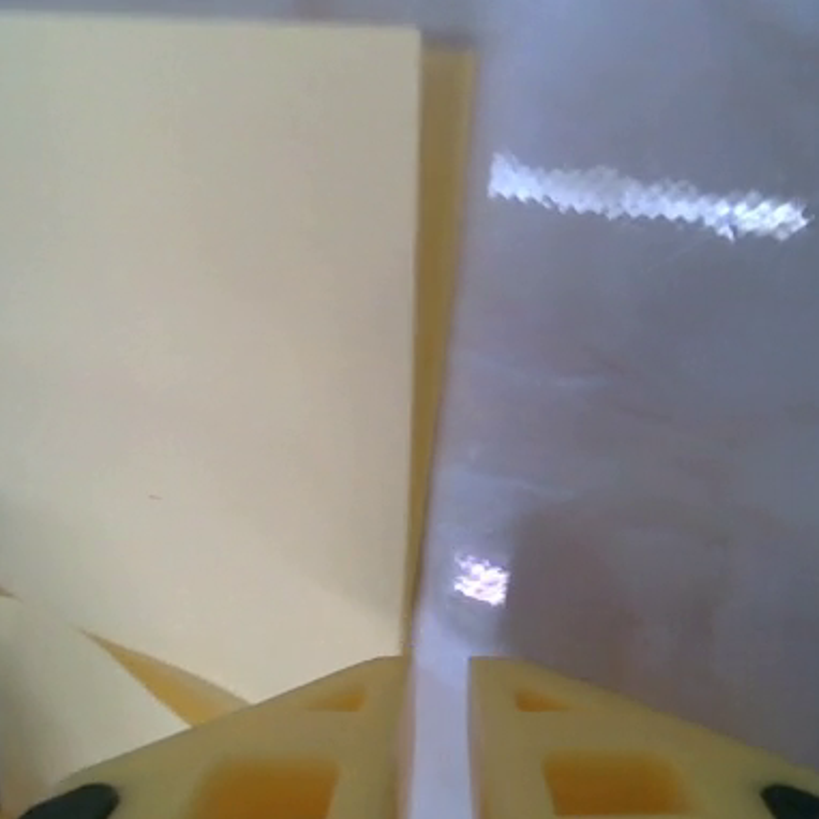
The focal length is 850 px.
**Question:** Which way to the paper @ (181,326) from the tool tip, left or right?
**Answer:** Left

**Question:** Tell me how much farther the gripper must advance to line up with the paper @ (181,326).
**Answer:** Around 36 mm

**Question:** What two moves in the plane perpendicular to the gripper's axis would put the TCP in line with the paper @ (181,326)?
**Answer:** Left by 35 mm, up by 30 mm

